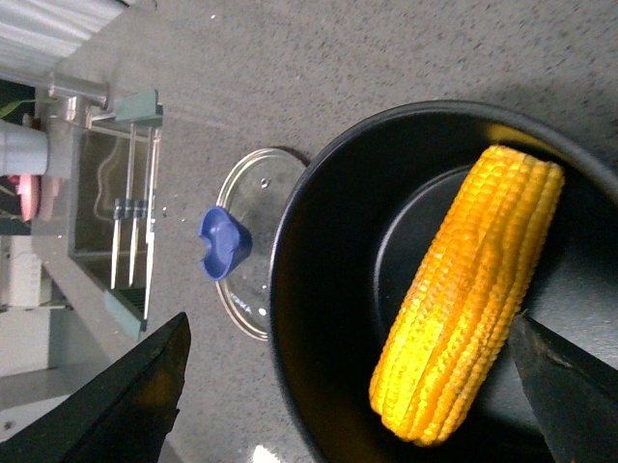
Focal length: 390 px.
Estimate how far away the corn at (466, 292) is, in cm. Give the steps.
Actual size ≈ 14.9 cm
Opposite edges: (401, 438), (529, 155)
Apparent size = √((529 - 401)² + (438 - 155)²) = 311 px
Distance = focal length × actual size / apparent size = 390 × 14.9 / 311 = 18.7 cm
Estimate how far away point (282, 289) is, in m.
0.216
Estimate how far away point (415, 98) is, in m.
0.240
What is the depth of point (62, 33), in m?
0.806
